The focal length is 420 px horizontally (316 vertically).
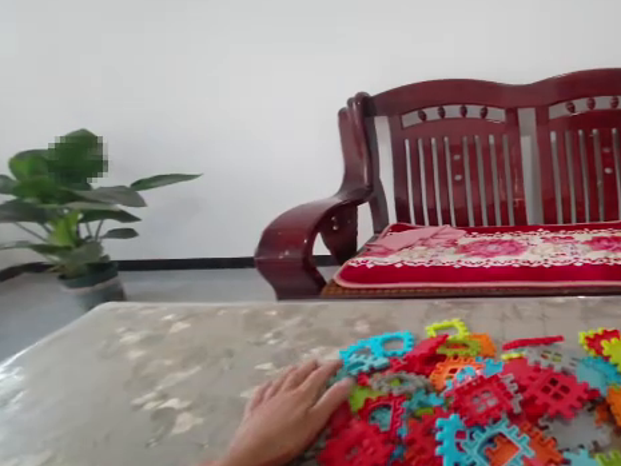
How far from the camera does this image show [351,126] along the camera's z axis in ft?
4.460

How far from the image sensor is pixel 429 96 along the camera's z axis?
1319 millimetres

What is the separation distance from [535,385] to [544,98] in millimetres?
1203

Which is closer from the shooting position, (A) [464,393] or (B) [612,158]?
(A) [464,393]

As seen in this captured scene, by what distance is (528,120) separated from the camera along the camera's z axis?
119.7 cm

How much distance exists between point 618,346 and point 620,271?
0.476 metres

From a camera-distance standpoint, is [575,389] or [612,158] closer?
[575,389]

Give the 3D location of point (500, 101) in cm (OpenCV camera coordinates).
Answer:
(58.5, -56.6, 122.2)

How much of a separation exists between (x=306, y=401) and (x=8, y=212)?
5.858ft

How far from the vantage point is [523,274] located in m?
0.883

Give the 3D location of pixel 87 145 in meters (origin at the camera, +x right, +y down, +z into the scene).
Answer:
(-0.730, -0.421, 1.825)

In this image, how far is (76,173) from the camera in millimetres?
1954

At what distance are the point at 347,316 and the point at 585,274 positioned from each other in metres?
0.537

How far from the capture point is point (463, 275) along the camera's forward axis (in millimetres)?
951

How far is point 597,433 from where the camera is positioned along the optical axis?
34.6 cm

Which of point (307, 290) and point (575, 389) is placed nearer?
point (575, 389)

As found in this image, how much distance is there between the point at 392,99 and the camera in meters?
1.398

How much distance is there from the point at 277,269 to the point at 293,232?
0.382 ft

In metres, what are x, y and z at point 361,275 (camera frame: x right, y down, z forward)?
(0.121, 0.138, 1.076)

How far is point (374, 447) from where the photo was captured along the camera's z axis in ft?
1.364

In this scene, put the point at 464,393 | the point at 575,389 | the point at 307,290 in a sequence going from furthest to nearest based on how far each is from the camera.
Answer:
1. the point at 307,290
2. the point at 464,393
3. the point at 575,389

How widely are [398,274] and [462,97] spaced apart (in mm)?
796

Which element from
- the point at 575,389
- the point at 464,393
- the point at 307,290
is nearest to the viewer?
the point at 575,389
